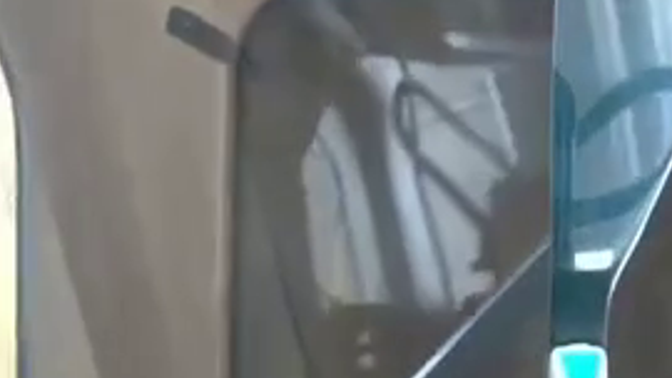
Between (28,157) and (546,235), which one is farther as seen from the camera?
(28,157)

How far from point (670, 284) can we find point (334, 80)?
3.06 inches

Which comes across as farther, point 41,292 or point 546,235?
point 41,292

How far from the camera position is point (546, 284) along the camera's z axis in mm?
154

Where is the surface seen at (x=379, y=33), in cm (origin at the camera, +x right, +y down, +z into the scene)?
(0.9, -3.0, 16.6)

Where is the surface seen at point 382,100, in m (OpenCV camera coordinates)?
(0.010, -0.017, 0.165)

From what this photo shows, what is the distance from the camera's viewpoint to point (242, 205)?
0.171 meters

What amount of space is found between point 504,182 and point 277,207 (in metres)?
0.046

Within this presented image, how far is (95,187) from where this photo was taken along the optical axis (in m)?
0.179

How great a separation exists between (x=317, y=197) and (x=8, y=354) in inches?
2.92

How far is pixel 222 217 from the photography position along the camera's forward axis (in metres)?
0.172

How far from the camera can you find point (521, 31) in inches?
6.25

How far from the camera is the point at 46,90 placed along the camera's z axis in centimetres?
18.3

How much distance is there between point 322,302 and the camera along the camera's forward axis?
16.5 cm

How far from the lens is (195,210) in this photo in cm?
17.3

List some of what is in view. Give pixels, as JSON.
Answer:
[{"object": "blue-silver knife", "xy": [613, 88]}]

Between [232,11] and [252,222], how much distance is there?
42 mm
